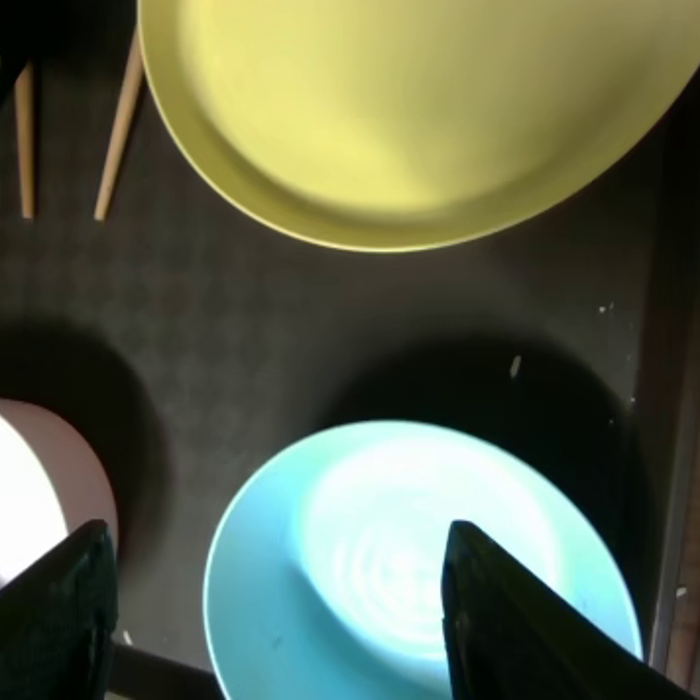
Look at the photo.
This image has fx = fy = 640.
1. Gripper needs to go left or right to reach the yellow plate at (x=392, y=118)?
To center on the yellow plate, the arm must translate right.
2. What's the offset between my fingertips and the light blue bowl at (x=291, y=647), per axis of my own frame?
The three-part move needed to put the fingertips on the light blue bowl is 0.6 cm right, 11.2 cm down and 8.1 cm forward.
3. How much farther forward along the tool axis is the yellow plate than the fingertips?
The forward distance from the fingertips along the tool axis to the yellow plate is 15.4 cm.
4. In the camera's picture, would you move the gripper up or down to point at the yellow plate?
For pointing at the yellow plate, the required shift in the wrist image is up.
